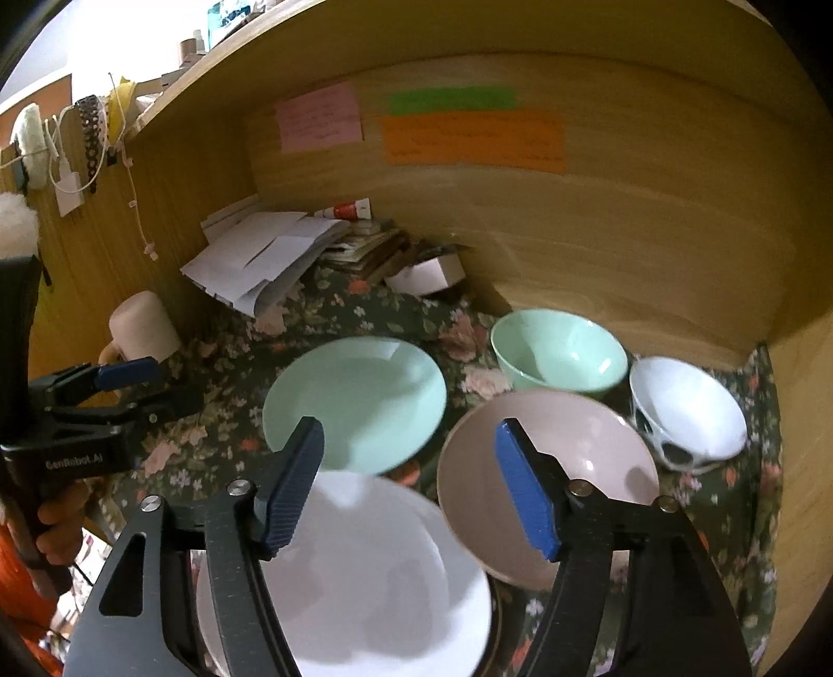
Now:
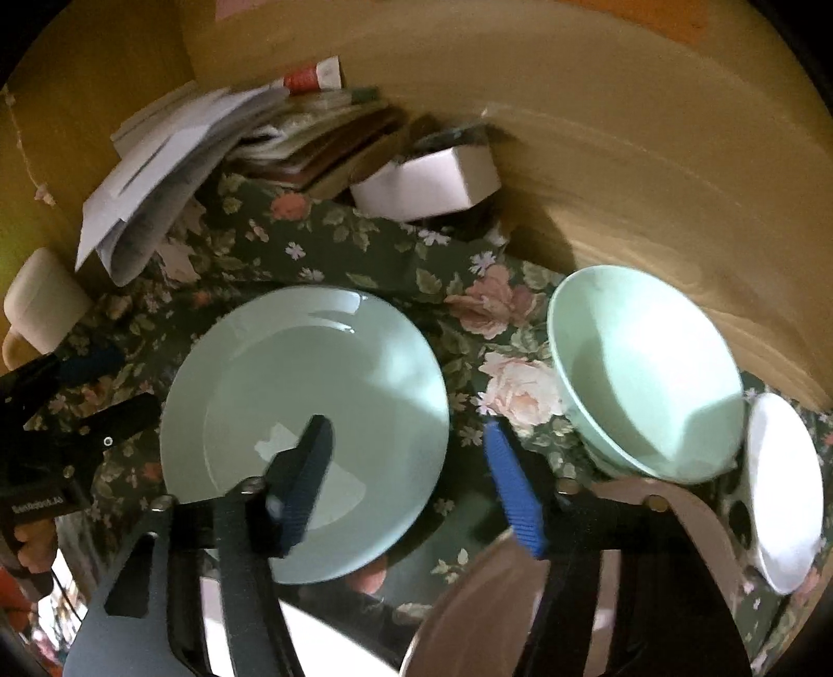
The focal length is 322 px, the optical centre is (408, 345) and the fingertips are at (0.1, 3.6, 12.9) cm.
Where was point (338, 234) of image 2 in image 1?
[384, 301]
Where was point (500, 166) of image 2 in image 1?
[463, 264]
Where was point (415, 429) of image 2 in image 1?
[428, 402]
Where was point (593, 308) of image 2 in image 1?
[522, 334]
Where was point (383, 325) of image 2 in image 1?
[406, 353]
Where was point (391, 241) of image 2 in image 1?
[410, 305]
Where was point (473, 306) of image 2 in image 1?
[454, 340]
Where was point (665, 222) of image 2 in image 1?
[565, 278]
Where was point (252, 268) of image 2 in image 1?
[330, 323]
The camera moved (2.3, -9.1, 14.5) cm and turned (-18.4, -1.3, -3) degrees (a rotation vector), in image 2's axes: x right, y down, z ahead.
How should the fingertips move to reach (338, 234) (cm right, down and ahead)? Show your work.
Same point in image 1: (384, 301)
Lens distortion: too large to triangulate
Estimated depth ≈ 15.5 cm
Right of the camera ≈ -3.6 cm
Down from the camera ≈ -5.7 cm
Offset = (right, down, depth) - fingertips = (-3.6, -5.7, 15.5) - (0.1, 3.6, 12.9) = (-3.7, -9.3, 2.6) cm
Between the fingers? no
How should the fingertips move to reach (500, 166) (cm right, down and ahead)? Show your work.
Same point in image 1: (463, 264)
Lens distortion: too large to triangulate
Estimated depth ≈ 19.1 cm
Right of the camera ≈ 6.3 cm
Down from the camera ≈ -12.3 cm
Offset = (right, down, depth) - fingertips = (6.3, -12.3, 19.1) - (0.1, 3.6, 12.9) = (6.2, -15.9, 6.2) cm
Between the fingers? no
